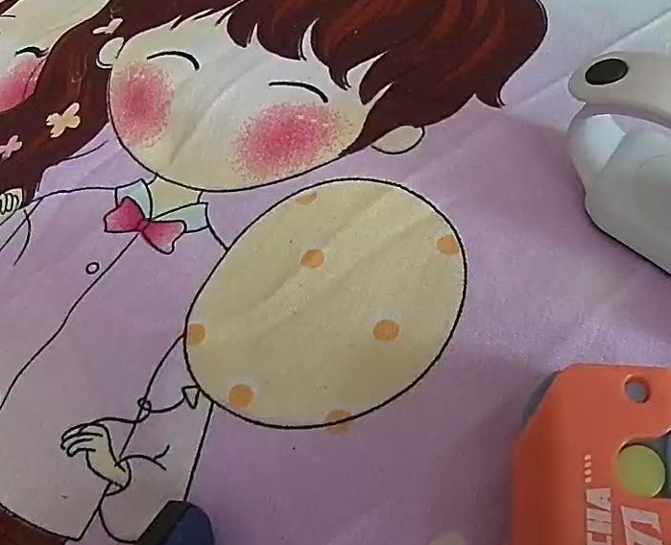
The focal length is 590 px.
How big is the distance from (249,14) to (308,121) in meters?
0.06

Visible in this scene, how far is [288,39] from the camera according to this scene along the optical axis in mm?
178

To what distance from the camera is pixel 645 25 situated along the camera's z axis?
0.17 metres

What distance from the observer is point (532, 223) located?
0.446 ft

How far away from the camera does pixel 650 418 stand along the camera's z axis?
0.09 meters

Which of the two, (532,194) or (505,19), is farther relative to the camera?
(505,19)

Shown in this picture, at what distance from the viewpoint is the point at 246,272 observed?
0.14m

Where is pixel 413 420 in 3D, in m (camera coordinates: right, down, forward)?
(0.015, 0.030, 0.116)

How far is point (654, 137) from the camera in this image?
13.3cm

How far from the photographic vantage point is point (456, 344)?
0.12 m

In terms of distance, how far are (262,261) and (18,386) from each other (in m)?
0.07

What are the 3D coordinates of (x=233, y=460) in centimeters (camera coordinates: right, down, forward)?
(-2.2, 3.8, 11.6)

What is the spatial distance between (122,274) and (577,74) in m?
0.12

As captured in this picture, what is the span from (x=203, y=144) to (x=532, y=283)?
0.10m

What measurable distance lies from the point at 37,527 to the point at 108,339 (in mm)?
47

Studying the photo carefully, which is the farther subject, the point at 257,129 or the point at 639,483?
the point at 257,129

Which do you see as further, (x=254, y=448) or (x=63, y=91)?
(x=63, y=91)

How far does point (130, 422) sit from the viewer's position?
0.404 feet

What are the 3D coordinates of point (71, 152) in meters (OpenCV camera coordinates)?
(-0.084, -0.039, 0.171)

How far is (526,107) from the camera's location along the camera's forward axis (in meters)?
0.15

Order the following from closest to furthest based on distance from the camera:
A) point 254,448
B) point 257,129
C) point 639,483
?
1. point 639,483
2. point 254,448
3. point 257,129

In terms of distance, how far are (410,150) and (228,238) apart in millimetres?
51

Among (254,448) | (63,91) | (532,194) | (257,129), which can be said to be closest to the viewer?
(254,448)
